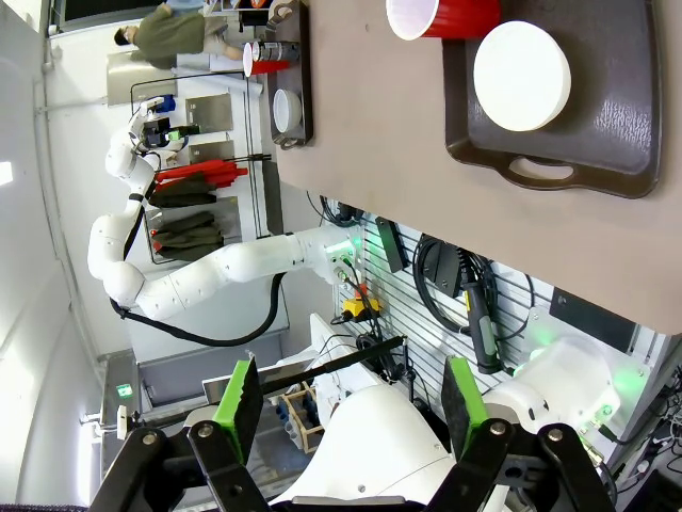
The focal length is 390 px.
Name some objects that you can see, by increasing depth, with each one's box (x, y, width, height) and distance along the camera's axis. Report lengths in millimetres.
1. brown plastic tray: [443, 0, 218, 198], 294 mm
2. white bowl: [473, 21, 98, 110], 310 mm
3. metal can: [251, 42, 48, 20], 850 mm
4. brown plastic tray: [266, 0, 47, 149], 875 mm
5. red plastic cup: [243, 43, 47, 34], 910 mm
6. white bowl: [273, 90, 30, 43], 949 mm
7. green exit sign: [116, 384, 17, 14], 3679 mm

